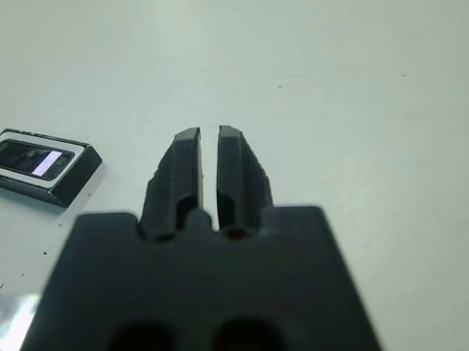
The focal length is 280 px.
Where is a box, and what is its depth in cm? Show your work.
Position in the image: (59, 189)
Edge pixels: (25, 195), (43, 135)
Size in the image = sqrt((43 - 25)^2 + (195 - 135)^2) = 63 px
True size: about 5.2 cm
Distance = focal length * true size / size in the image = 280 * 5.2 / 63 = 23.1 cm
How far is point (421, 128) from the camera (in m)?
0.205
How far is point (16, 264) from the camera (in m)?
0.196
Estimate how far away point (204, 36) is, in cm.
35.9
